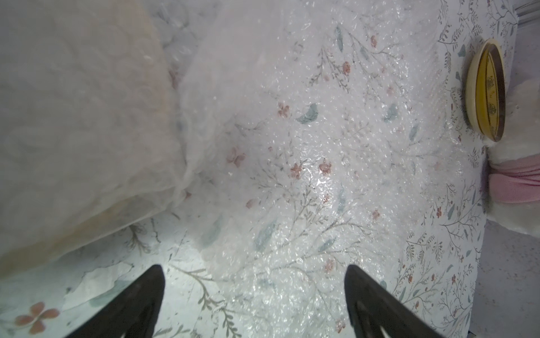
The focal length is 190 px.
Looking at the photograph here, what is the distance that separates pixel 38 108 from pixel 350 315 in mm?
180

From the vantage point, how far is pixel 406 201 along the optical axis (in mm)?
245

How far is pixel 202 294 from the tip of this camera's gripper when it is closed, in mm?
63

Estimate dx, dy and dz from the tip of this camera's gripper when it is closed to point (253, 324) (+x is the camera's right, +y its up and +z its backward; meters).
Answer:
(-0.002, -0.069, -0.058)

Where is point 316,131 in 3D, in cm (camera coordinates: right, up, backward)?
(5.4, 3.0, -17.1)

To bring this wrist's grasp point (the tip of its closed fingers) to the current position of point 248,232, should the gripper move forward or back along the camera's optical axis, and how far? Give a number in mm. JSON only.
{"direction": "forward", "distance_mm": 51}

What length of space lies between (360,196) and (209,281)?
0.168 m

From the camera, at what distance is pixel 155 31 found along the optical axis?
4.32 inches

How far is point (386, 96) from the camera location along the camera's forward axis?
213 mm

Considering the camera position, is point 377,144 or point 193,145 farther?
point 377,144

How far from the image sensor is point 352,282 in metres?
0.092

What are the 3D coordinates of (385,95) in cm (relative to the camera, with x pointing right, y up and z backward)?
(14.5, 7.6, -21.2)

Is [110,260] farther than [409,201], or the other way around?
[409,201]

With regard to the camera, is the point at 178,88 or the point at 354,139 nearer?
the point at 178,88

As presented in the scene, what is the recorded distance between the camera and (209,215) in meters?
0.131

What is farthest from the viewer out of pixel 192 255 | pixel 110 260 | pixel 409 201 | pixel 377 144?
pixel 409 201

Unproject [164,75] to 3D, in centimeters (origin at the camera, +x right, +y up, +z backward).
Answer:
(-5.5, 5.1, -11.3)

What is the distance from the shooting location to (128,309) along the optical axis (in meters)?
0.065

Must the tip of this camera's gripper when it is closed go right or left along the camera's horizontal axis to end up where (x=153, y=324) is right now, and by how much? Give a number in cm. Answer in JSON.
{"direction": "left", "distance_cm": 4.4}

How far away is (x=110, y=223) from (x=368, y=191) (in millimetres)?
230

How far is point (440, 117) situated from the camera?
273mm

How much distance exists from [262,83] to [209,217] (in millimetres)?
99

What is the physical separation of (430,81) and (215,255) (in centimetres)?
33.6

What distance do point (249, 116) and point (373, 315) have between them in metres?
0.124

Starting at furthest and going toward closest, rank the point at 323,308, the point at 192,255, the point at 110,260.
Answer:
the point at 323,308, the point at 192,255, the point at 110,260

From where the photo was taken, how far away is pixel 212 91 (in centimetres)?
12.6

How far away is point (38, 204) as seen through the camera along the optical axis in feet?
0.298
